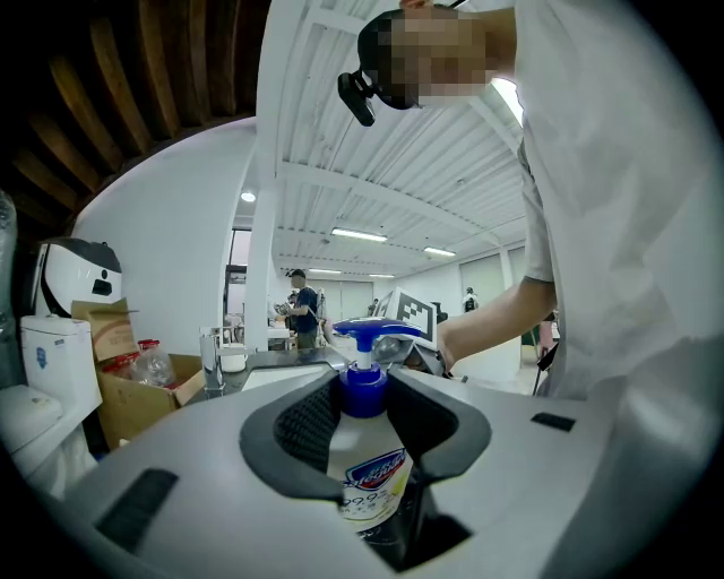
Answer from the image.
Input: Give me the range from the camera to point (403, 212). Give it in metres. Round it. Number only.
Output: 2.9
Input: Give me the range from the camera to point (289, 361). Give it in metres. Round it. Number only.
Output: 0.7
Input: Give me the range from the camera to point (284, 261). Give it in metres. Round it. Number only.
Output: 4.2
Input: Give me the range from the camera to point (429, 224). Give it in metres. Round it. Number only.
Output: 3.3
